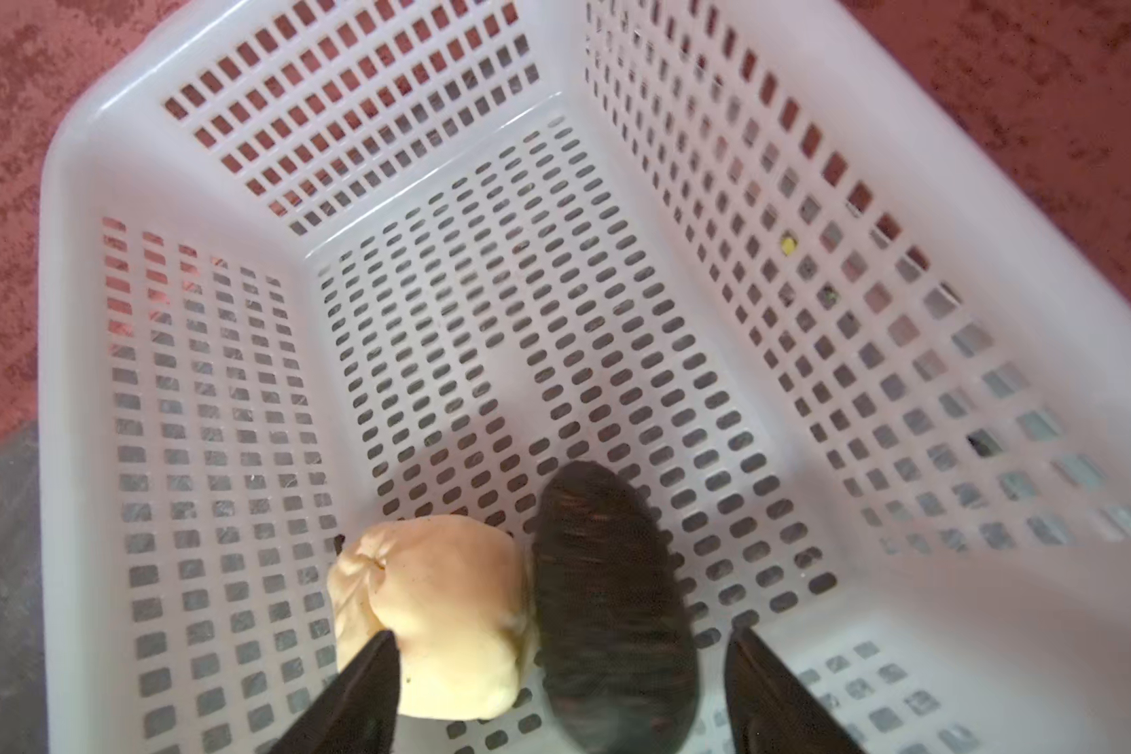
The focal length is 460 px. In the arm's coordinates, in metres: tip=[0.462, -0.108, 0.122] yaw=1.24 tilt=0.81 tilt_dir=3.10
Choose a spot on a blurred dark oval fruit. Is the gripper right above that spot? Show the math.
Blurred dark oval fruit: pixel (611, 621)
Going straight down, the gripper lands at: (601, 629)
Offset right in the picture ≈ 0.003 m
Offset up in the picture ≈ 0.002 m
Picture right, in the arm's axes = (cos(yaw), sin(yaw)) = (cos(1.24), sin(1.24)) = (0.325, 0.946)
Picture up, in the arm's axes = (-sin(yaw), cos(yaw)) = (-0.946, 0.325)
Move = offset right × picture right + offset up × picture up = 0.003 × (0.325, 0.946) + 0.002 × (-0.946, 0.325) = (-0.001, 0.003) m
Goal = tip + move = (0.462, -0.108) + (-0.001, 0.003) = (0.461, -0.105) m
Distance to move = √((-0.001)² + 0.003²) = 0.003 m
Lined up (within 0.02 m)? 0.003 < 0.02, so yes
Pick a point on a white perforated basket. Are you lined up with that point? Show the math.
White perforated basket: pixel (405, 140)
Going straight down, the gripper lands at: (601, 629)
Offset right in the picture ≈ -0.109 m
Offset up in the picture ≈ 0.223 m
Picture right, in the arm's axes = (cos(yaw), sin(yaw)) = (cos(1.24), sin(1.24)) = (0.325, 0.946)
Picture up, in the arm's axes = (-sin(yaw), cos(yaw)) = (-0.946, 0.325)
Move = offset right × picture right + offset up × picture up = -0.109 × (0.325, 0.946) + 0.223 × (-0.946, 0.325) = (-0.246, -0.031) m
Goal = tip + move = (0.462, -0.108) + (-0.246, -0.031) = (0.216, -0.139) m
Distance to move = √((-0.246)² + (-0.031)²) = 0.248 m
Lined up (within 0.02 m)? 0.248 ≥ 0.02, so no
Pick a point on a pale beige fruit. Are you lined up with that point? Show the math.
Pale beige fruit: pixel (440, 606)
Going straight down, the gripper lands at: (601, 629)
Offset right in the picture ≈ -0.054 m
Offset up in the picture ≈ 0.005 m
Picture right, in the arm's axes = (cos(yaw), sin(yaw)) = (cos(1.24), sin(1.24)) = (0.325, 0.946)
Picture up, in the arm's axes = (-sin(yaw), cos(yaw)) = (-0.946, 0.325)
Move = offset right × picture right + offset up × picture up = -0.054 × (0.325, 0.946) + 0.005 × (-0.946, 0.325) = (-0.022, -0.049) m
Goal = tip + move = (0.462, -0.108) + (-0.022, -0.049) = (0.440, -0.157) m
Distance to move = √((-0.022)² + (-0.049)²) = 0.054 m
Lined up (within 0.02 m)? 0.054 ≥ 0.02, so no
